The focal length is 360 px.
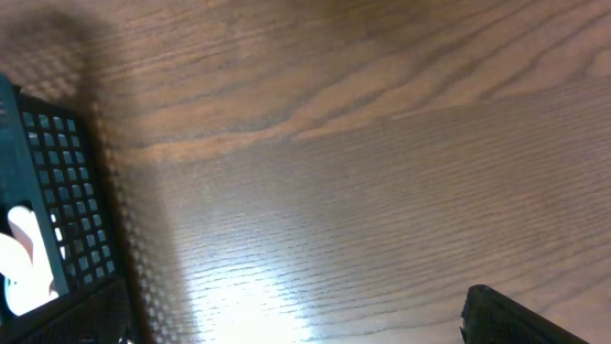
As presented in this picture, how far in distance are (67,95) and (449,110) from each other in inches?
11.81

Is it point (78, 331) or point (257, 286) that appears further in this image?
point (257, 286)

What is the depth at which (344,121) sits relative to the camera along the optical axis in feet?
0.906

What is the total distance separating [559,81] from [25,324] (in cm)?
33.0

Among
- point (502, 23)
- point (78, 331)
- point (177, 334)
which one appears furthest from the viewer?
point (177, 334)

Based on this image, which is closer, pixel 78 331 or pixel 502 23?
pixel 78 331

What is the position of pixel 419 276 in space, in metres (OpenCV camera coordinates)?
(0.089, 0.082, 0.282)

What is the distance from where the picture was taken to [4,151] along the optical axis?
279mm

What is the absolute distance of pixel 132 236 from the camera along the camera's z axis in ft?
0.939

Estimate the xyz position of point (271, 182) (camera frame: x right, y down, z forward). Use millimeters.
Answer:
(-27, 8, 281)

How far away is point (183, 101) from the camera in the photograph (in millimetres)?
278

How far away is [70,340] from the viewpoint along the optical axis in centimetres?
7.2

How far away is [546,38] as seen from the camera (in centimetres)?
26.8

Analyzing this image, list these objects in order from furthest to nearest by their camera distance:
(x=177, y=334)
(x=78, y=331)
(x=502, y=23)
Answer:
(x=177, y=334) → (x=502, y=23) → (x=78, y=331)

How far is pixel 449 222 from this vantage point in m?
0.279

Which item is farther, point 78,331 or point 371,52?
point 371,52

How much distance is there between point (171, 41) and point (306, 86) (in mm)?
111

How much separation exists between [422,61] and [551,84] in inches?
3.78

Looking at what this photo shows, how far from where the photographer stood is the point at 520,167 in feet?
0.901

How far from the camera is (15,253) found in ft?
0.873

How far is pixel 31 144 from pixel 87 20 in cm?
12.8

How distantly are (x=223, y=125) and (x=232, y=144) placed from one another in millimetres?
17

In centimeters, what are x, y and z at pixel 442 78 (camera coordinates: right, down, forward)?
(10.2, -7.0, 27.2)
